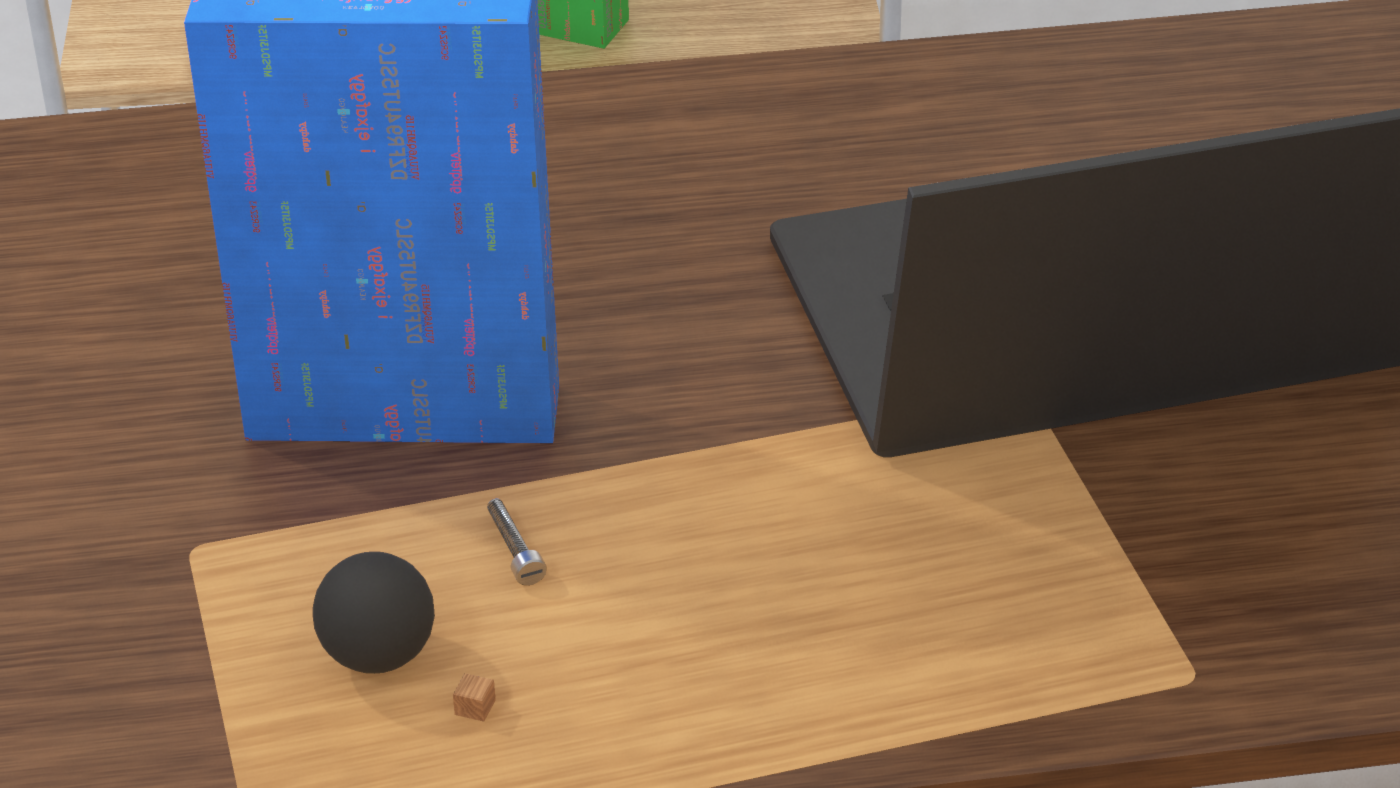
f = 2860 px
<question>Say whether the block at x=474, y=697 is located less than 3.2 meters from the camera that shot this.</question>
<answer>Yes.</answer>
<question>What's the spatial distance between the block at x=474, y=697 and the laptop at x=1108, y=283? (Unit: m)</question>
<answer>0.43 meters.</answer>
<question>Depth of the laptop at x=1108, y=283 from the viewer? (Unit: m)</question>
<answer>1.64 meters.</answer>
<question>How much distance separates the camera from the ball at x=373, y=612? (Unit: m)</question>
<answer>1.54 meters.</answer>
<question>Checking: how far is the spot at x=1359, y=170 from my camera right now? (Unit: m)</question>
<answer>1.62 meters.</answer>
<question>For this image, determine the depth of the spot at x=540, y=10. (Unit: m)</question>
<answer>2.78 meters.</answer>
